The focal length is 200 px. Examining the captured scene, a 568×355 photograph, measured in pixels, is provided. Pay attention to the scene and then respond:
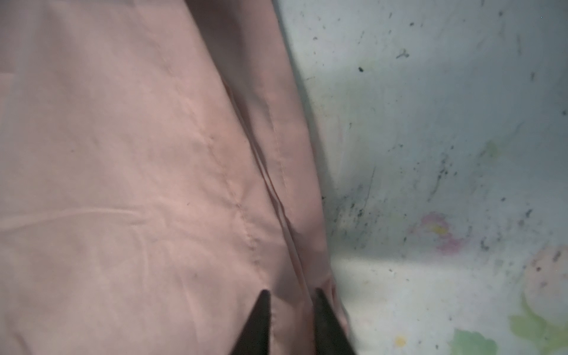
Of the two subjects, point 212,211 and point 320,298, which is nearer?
point 320,298

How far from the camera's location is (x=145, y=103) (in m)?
0.098

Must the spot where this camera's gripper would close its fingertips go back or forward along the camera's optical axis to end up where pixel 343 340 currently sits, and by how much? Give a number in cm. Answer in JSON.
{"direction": "back", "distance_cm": 2.9}

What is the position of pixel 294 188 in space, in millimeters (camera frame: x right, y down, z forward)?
(4, 2, 111)

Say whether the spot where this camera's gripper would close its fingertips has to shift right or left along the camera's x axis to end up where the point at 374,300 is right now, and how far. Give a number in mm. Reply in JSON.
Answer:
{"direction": "right", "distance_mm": 54}

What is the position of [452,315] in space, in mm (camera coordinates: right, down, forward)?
(97, 73, 119)

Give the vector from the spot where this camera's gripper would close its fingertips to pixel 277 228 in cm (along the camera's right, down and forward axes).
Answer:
(-0.5, -2.7, 1.7)

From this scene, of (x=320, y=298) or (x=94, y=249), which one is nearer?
(x=320, y=298)

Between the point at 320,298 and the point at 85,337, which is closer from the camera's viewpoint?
the point at 320,298

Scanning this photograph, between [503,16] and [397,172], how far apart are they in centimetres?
7.9

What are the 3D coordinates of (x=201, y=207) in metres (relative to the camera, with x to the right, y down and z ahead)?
(-0.046, 0.012, 0.107)

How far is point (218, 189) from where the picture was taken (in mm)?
106

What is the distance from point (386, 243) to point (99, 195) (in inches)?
6.46

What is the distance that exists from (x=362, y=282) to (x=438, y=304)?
4.6 cm

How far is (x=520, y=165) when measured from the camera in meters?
0.101

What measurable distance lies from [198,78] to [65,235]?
11.7 cm

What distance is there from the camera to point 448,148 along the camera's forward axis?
0.104 m

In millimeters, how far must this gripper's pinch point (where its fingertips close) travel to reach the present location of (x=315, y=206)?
46

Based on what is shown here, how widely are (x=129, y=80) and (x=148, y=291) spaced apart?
10.8cm

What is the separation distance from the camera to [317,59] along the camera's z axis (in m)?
0.104

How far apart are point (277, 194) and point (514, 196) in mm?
123

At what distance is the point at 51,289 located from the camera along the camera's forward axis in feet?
0.395

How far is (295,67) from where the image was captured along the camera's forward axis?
0.105 m

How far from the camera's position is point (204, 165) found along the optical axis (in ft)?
0.339

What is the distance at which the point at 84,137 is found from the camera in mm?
106
